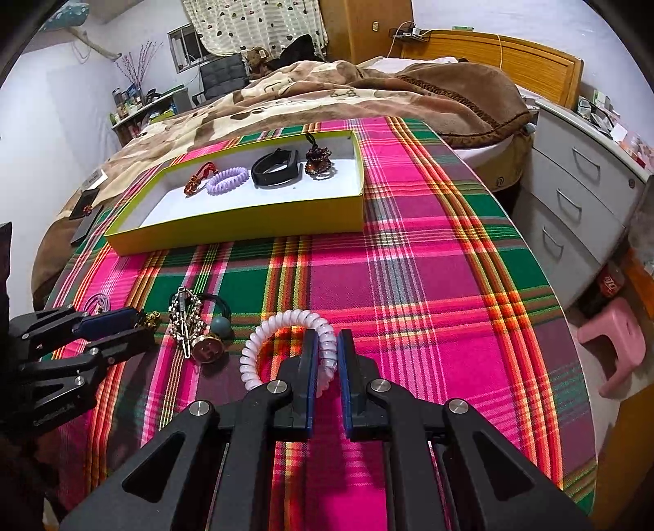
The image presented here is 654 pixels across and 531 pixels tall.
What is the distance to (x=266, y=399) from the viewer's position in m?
0.068

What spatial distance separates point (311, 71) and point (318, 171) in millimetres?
1220

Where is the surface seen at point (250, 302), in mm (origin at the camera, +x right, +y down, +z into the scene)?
(-50, 19, 162)

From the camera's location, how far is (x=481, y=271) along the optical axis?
0.499ft

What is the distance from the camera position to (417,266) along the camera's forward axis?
0.163 meters

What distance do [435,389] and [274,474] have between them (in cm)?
9.2

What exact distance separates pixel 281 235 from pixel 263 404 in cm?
14.9

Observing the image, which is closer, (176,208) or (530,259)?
(530,259)

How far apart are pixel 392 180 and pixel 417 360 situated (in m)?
0.181

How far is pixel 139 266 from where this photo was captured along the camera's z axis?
8.11 inches

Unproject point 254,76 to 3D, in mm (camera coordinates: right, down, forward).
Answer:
(-674, -1878, 1776)

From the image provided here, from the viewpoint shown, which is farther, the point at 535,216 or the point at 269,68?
the point at 269,68

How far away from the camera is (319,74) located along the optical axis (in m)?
0.968

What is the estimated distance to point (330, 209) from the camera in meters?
0.174

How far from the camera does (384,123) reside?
0.355 meters

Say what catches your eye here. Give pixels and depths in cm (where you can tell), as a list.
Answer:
- teal bead (221, 325): 14.0 cm
- white floor (204, 206): 24.9 cm
- white spiral coil hair tie (286, 321)
- brown blanket (368, 90): 76.1 cm
- gold rhinestone hair clip (186, 323): 14.8 cm

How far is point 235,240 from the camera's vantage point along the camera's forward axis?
20.4 cm
